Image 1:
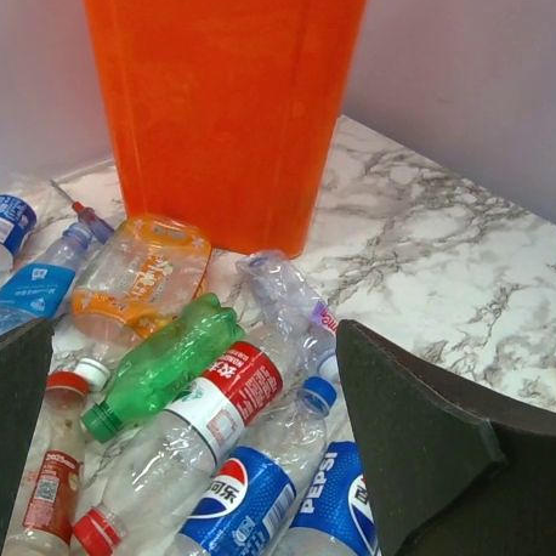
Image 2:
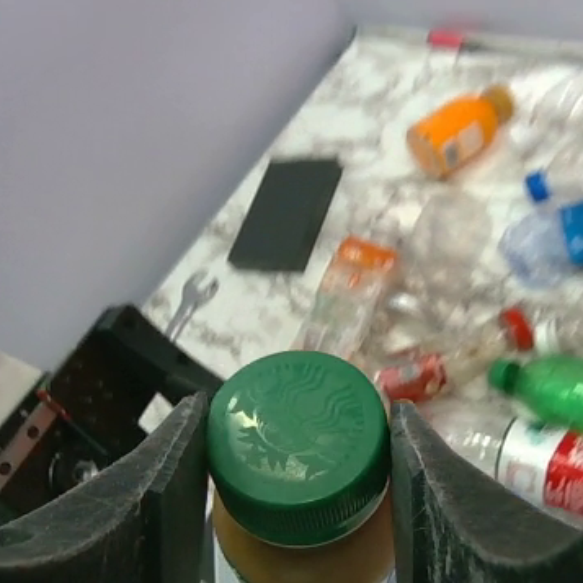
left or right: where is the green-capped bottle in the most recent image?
right

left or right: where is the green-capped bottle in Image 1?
left

